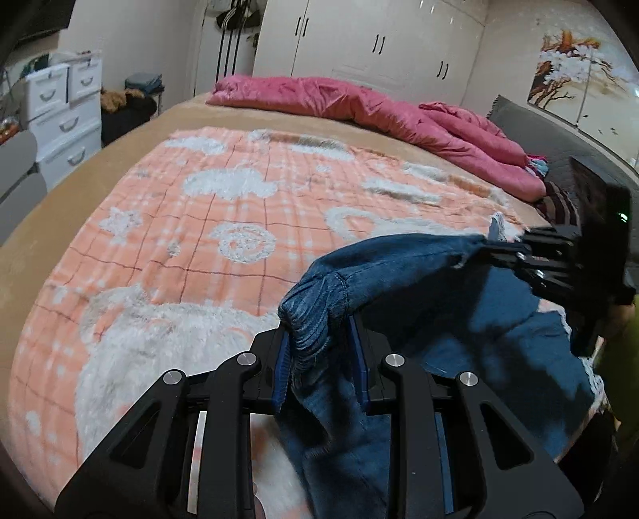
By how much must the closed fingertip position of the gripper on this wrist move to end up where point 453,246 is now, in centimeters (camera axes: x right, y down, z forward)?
(9.4, -4.1, 2.3)

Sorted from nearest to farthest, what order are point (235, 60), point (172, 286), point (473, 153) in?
point (172, 286)
point (473, 153)
point (235, 60)

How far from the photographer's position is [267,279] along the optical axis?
0.759 feet

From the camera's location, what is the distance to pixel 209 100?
0.810 meters

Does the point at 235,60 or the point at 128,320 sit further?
the point at 235,60

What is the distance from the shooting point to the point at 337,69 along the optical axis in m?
1.988

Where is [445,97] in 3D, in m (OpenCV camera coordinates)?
(1.478, -1.846, 2.171)

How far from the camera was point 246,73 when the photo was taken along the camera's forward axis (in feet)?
7.654

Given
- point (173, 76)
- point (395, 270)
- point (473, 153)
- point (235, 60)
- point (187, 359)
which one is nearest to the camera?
point (395, 270)

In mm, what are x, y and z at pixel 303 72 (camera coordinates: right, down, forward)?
(-156, -1842, 1990)

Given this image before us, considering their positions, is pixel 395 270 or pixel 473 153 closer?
pixel 395 270

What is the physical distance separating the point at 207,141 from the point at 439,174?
0.578m

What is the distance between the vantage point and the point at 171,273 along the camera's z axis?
8.00 inches

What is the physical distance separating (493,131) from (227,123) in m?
1.412

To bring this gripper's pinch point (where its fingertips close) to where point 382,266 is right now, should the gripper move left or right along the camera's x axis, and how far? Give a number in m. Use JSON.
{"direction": "right", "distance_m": 0.033}

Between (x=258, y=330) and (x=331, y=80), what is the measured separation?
100.9 cm

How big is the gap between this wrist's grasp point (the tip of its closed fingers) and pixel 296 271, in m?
0.120

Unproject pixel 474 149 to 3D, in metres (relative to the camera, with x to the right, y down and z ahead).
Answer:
(0.679, -0.459, 0.847)

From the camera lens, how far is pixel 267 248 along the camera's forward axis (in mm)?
260

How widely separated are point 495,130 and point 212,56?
310.2 cm

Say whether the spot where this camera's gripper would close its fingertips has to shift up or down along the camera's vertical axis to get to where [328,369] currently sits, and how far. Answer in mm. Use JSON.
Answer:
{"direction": "down", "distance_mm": 24}

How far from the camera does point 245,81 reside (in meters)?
0.795

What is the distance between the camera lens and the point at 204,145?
42.5cm

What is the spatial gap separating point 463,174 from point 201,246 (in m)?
0.916

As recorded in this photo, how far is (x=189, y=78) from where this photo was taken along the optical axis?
2188 millimetres

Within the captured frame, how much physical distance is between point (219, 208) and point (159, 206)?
0.084 metres

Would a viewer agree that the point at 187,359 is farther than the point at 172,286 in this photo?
No
